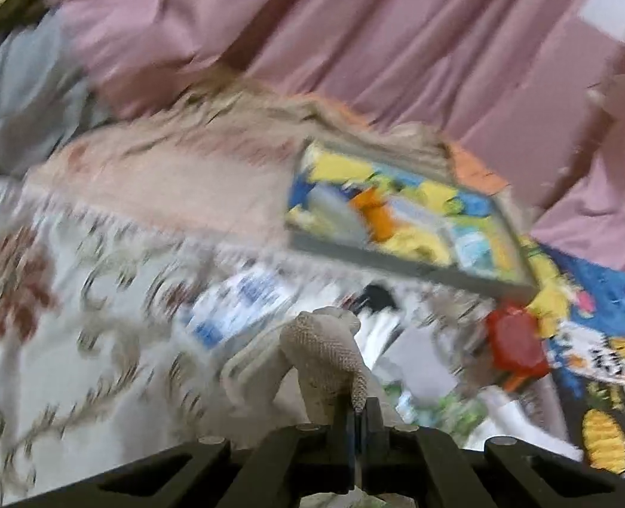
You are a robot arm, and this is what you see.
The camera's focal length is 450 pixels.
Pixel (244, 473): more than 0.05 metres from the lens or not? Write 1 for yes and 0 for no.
1
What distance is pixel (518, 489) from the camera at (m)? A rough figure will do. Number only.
0.07
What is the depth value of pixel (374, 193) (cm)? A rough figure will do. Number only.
59
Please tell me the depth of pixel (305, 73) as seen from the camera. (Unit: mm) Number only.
735
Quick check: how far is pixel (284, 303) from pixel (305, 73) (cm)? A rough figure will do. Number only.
47
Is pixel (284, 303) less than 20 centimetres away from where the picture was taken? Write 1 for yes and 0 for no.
0
